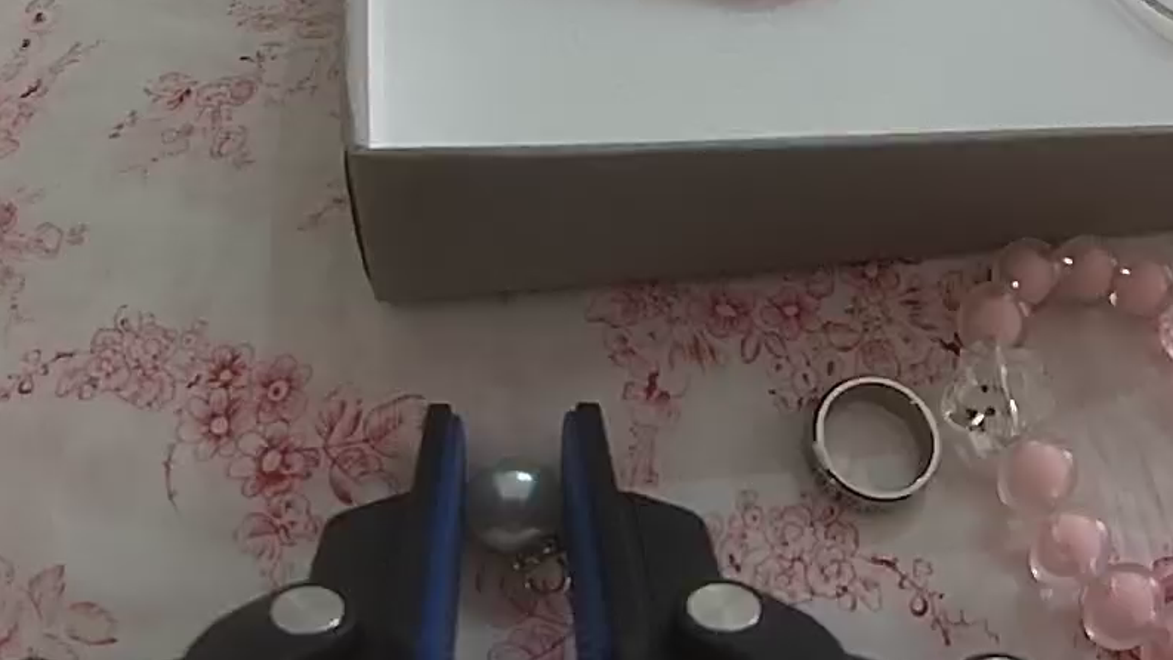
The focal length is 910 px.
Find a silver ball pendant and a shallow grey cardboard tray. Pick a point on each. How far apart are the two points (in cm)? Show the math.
Silver ball pendant: pixel (512, 496), depth: about 11.8 cm
Shallow grey cardboard tray: pixel (445, 222), depth: about 12.8 cm
Gap across the image: about 3.8 cm
Depth gap = 12.8 - 11.8 = 1.0 cm
Total distance = sqrt(gap across the image^2 + depth gap^2) = sqrt(3.8^2 + 1.0^2) = 3.9 cm
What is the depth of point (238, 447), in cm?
12.8
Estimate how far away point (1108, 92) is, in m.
0.180
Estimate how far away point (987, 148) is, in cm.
12.4
